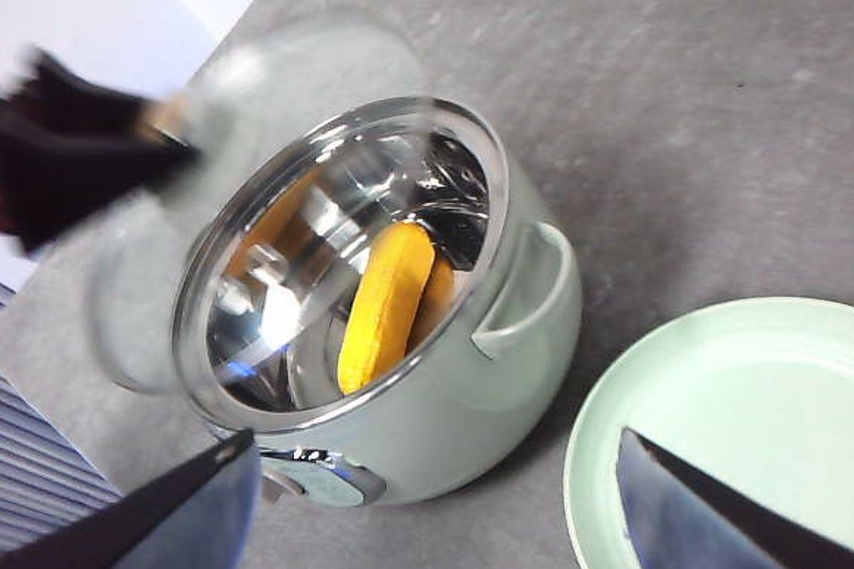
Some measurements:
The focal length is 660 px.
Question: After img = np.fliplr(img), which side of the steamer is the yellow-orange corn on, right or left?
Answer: right

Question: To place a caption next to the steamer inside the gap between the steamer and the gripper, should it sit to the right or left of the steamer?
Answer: left

